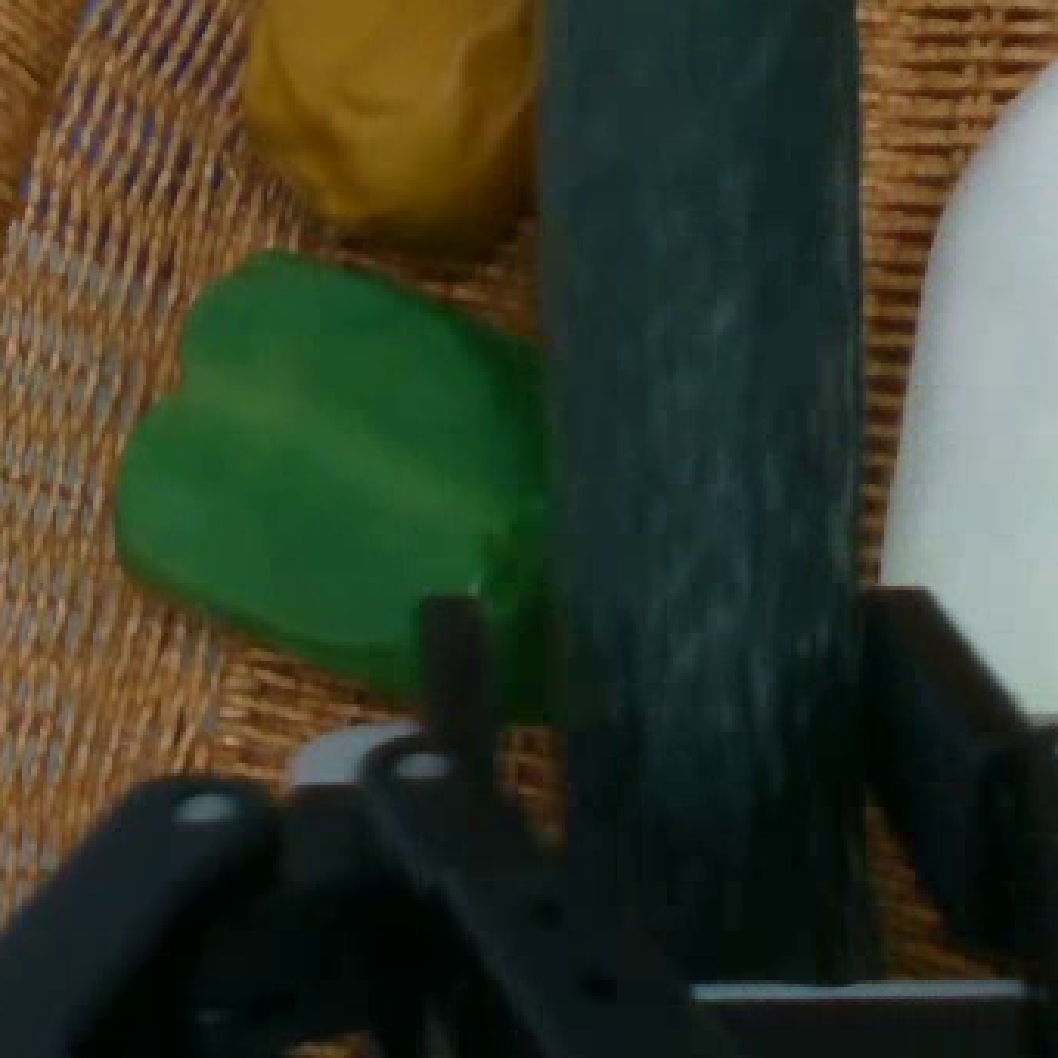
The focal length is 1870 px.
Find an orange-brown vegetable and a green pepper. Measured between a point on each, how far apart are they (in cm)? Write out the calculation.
Orange-brown vegetable: at (389, 32), depth ≈ 31.5 cm
Green pepper: at (324, 488), depth ≈ 28.8 cm
Gap in the image plane ≈ 7.7 cm
Depth gap = 31.5 - 28.8 = 2.7 cm
Distance = √(gap in the image plane² + depth gap²) = √(7.7² + 2.7²) = 8.2 cm
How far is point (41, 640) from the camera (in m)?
0.349
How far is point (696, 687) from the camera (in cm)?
18.0
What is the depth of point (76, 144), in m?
0.349
